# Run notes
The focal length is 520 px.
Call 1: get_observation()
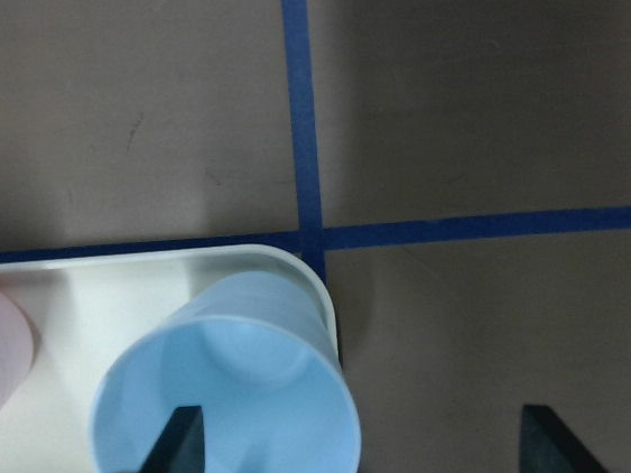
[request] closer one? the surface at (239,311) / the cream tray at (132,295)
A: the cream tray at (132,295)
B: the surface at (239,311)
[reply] B
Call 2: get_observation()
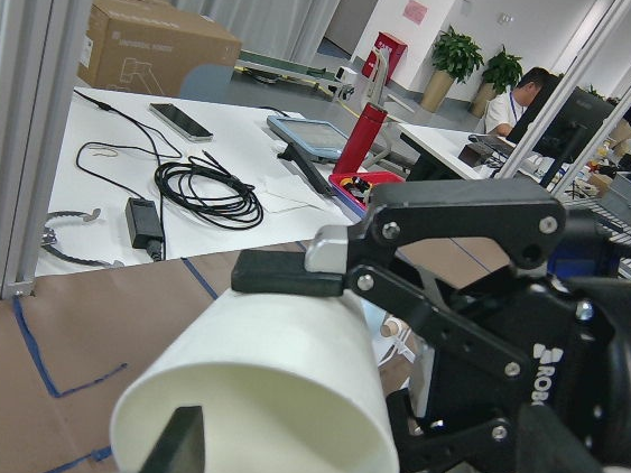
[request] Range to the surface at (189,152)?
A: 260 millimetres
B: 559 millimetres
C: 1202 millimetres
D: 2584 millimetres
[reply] C
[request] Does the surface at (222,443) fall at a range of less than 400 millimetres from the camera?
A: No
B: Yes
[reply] B
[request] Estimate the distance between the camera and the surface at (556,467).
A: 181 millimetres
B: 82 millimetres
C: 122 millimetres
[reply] C
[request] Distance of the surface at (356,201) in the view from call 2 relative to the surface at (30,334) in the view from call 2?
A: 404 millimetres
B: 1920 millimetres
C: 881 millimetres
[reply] C
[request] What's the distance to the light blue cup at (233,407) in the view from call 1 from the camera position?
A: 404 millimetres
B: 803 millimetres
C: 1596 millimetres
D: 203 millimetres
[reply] D
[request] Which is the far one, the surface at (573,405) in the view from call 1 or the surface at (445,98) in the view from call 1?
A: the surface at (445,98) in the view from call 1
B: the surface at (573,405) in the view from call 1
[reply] B
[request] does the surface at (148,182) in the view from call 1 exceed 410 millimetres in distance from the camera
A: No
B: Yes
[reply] A
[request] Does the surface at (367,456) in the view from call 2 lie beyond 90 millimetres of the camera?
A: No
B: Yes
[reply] B
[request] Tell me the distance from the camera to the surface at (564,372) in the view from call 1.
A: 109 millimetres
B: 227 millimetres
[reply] B
